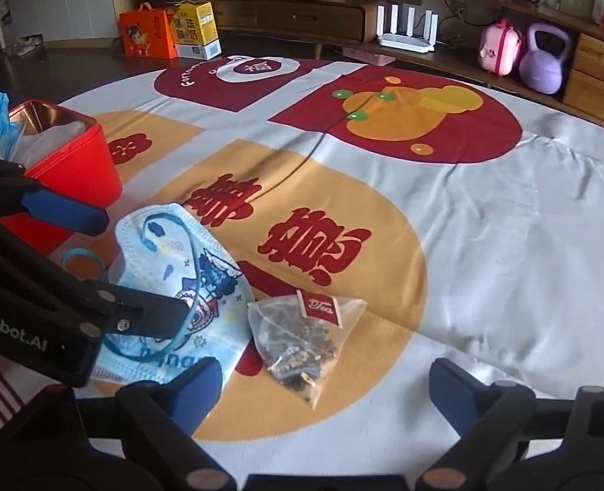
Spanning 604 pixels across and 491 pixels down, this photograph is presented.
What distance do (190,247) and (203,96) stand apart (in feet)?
0.948

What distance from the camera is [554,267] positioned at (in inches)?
8.87

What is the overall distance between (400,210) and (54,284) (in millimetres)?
216

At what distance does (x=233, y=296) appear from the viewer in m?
0.214

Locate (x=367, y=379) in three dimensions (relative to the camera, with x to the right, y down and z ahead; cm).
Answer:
(3.0, 6.2, 17.9)

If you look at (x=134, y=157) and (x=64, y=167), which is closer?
(x=64, y=167)

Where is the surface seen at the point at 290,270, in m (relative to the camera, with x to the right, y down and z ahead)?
(-0.007, 0.014, 0.231)

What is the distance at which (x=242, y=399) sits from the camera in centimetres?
17.6

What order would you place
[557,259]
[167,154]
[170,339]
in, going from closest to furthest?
1. [170,339]
2. [557,259]
3. [167,154]

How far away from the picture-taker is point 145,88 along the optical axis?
470 millimetres

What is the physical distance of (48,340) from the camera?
10.1 cm

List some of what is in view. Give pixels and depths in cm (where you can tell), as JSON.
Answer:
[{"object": "cloth-covered table", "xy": [552, 253], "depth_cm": 23.4}, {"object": "clear tea bag pouch", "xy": [299, 340]}]

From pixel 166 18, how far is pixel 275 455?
233.7cm

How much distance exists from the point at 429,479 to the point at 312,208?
0.754ft

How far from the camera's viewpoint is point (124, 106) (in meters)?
0.436

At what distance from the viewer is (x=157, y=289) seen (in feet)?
0.588

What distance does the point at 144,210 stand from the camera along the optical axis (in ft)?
0.612
